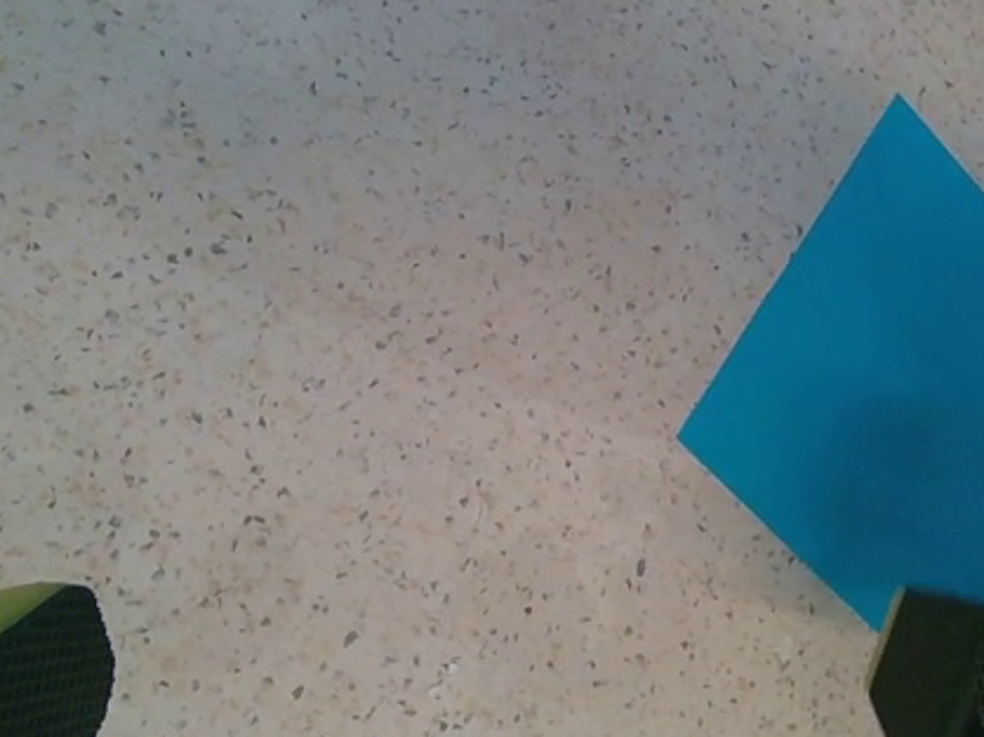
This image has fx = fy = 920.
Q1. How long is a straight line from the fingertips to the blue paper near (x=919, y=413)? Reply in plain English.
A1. Measured at the fingertips, my distance to the blue paper near (x=919, y=413) is 30.5 centimeters.

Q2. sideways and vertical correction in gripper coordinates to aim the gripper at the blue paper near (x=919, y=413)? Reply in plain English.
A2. The in-plane displacement from the gripper axis to the blue paper near (x=919, y=413) amounts to 14.7 centimeters right and 13.1 centimeters down.

